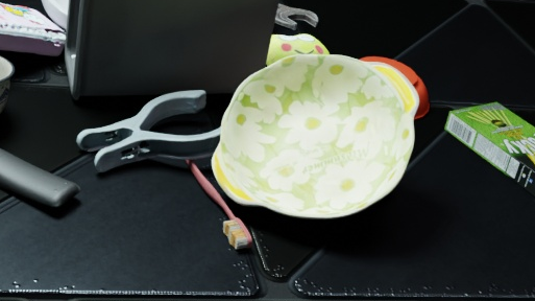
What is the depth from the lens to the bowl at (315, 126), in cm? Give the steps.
Opposite edges: (219, 135), (415, 135)
True span across the line of sight ~ 19.7 cm
Span in pixels = 415 - 219 = 196 px
Focal length ~ 960 px
Depth = focal length * true span / span in pixels = 960 * 19.7 / 196 = 96.5 cm
